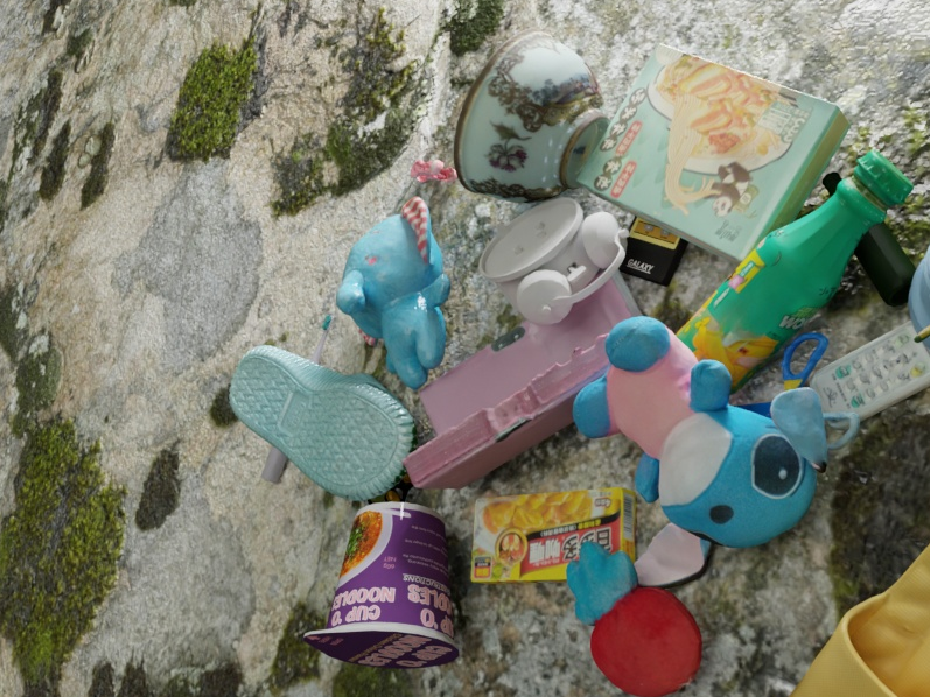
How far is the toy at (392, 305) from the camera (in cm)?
104.0
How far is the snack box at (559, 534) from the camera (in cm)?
91.5
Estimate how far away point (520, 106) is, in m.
0.924
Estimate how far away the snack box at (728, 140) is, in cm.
90.5
